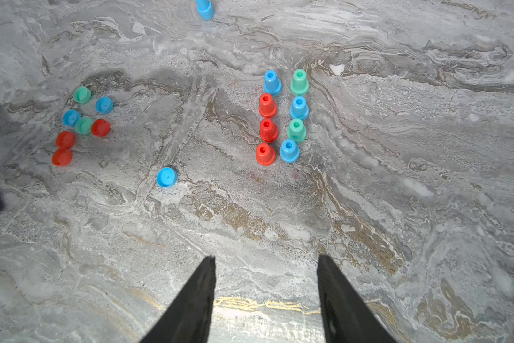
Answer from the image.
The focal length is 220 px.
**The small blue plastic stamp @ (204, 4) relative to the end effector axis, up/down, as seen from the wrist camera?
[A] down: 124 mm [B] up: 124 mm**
[B]

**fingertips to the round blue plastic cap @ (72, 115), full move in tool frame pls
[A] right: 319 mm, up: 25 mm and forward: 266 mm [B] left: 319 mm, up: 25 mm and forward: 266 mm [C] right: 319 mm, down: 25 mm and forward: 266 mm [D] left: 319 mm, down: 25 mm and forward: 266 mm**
[D]

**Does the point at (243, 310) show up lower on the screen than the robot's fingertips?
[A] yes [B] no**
[A]

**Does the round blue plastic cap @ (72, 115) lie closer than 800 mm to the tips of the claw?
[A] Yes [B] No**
[A]

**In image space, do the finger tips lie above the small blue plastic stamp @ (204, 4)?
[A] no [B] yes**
[A]

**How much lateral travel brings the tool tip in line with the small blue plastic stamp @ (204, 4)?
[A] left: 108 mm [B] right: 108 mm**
[A]

